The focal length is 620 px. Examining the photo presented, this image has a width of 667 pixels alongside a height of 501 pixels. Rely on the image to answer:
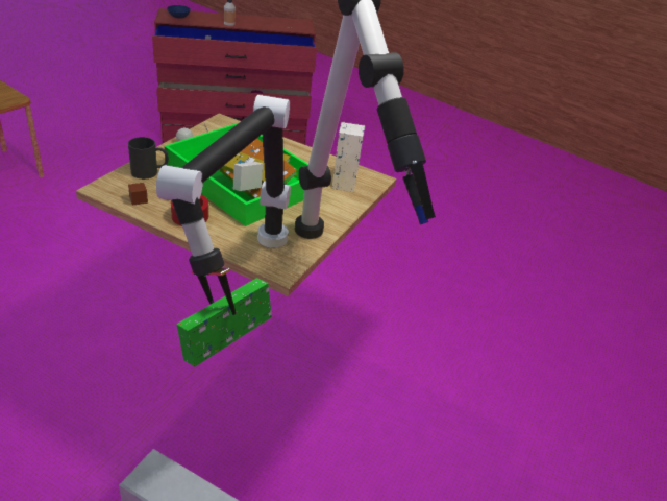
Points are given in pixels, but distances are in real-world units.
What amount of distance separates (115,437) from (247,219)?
1.048 meters

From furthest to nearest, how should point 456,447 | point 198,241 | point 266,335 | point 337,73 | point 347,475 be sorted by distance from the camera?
point 266,335 > point 456,447 > point 347,475 > point 337,73 > point 198,241

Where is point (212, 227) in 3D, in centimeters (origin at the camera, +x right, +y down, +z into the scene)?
(-34.1, -6.6, 172.7)

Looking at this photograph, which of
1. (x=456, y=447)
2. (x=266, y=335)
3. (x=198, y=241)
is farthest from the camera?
(x=266, y=335)

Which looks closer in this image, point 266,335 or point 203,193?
point 203,193

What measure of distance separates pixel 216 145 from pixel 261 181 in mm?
602

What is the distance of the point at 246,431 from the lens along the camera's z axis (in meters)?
2.296

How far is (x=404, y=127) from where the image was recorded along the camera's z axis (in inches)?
46.80

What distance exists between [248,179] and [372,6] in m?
0.677

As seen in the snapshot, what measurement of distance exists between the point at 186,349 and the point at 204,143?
1.001m

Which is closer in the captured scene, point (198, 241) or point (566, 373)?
point (198, 241)

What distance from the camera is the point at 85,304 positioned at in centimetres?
272.2

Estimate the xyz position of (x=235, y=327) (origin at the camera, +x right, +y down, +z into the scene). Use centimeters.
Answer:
(-19.8, 15.4, 123.7)

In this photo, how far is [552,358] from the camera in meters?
2.781

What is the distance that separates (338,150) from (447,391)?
3.978 feet

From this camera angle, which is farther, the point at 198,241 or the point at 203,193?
the point at 203,193

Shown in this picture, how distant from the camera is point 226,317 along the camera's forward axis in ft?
3.973

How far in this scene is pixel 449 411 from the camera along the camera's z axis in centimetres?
247.6

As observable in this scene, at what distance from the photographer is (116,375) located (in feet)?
7.984

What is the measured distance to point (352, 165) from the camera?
1897 mm

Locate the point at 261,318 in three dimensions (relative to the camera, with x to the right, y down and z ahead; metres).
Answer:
(-0.152, 0.143, 1.293)

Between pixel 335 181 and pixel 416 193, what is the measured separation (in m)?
0.705

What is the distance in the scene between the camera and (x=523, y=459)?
2.335 metres
